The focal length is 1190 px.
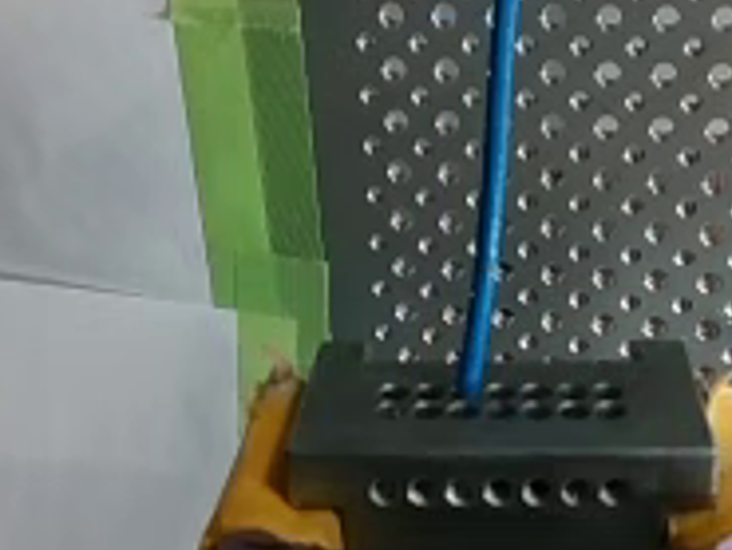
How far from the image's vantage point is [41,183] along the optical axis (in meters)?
0.506

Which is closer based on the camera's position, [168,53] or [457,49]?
[457,49]

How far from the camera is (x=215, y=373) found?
1.707ft

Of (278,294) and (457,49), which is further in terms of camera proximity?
(278,294)

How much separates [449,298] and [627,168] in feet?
0.295

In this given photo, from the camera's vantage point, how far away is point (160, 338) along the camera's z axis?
521 millimetres

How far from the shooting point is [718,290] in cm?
44.3

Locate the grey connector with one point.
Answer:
(500, 429)

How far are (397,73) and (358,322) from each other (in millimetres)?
106

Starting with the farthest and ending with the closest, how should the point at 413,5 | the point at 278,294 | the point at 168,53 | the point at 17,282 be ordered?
the point at 17,282 → the point at 278,294 → the point at 168,53 → the point at 413,5

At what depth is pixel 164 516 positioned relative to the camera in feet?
1.854

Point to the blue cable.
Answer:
(508,96)

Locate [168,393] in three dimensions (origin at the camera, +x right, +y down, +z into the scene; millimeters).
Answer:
(-86, 52, 533)

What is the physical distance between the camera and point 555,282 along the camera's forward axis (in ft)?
1.510

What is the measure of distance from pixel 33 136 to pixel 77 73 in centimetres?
3.6

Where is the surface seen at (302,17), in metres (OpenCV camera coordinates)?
(-0.023, -0.095, 0.445)

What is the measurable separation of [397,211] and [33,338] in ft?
0.598

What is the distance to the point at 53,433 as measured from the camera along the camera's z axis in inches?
22.22

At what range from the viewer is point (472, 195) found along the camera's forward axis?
45.6 centimetres
